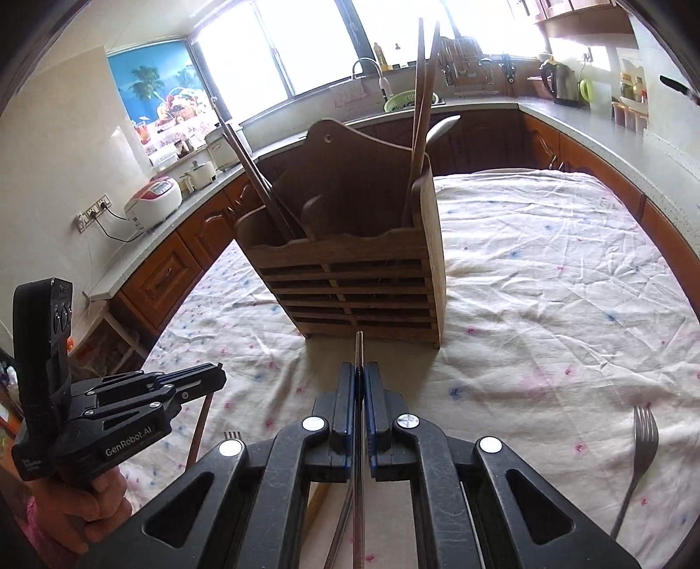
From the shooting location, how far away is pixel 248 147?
149.2 cm

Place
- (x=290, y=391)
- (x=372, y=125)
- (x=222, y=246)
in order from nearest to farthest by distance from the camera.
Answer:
(x=290, y=391), (x=372, y=125), (x=222, y=246)

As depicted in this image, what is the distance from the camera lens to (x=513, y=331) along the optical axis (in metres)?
0.202

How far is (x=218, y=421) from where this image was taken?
0.230 m

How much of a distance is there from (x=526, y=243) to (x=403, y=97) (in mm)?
1438

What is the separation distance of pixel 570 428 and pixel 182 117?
2500 mm

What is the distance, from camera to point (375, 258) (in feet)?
0.555

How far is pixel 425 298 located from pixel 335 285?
0.067m

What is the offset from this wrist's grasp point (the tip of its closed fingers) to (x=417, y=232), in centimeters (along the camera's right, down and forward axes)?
(3.4, -7.5, 1.7)

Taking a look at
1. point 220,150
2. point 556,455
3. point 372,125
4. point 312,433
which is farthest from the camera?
point 220,150

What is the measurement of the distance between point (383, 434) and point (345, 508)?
0.418ft

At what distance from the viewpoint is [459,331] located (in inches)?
8.81

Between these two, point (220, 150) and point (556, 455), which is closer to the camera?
point (556, 455)

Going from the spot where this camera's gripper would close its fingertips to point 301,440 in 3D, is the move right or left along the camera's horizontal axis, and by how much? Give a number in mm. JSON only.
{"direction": "left", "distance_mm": 17}

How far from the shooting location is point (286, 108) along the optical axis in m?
1.599

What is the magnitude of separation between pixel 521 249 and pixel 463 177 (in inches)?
9.02

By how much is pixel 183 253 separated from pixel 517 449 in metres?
1.238

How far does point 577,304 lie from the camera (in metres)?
0.191

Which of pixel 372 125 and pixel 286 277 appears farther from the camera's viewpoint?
pixel 372 125

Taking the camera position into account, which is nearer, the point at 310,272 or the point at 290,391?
the point at 310,272

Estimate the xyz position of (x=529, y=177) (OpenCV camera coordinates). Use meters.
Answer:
(0.309, -0.218, 0.368)

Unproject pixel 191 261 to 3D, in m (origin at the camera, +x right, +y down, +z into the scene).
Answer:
(-0.724, -0.174, 1.026)

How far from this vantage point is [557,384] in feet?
0.509

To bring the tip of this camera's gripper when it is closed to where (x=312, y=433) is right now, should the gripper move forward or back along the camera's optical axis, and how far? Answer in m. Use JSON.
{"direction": "back", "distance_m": 0.056}

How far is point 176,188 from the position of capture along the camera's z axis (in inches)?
41.26

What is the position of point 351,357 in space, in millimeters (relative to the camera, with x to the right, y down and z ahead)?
(-4, 52, 242)

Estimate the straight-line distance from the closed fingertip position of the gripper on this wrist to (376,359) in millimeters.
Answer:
105
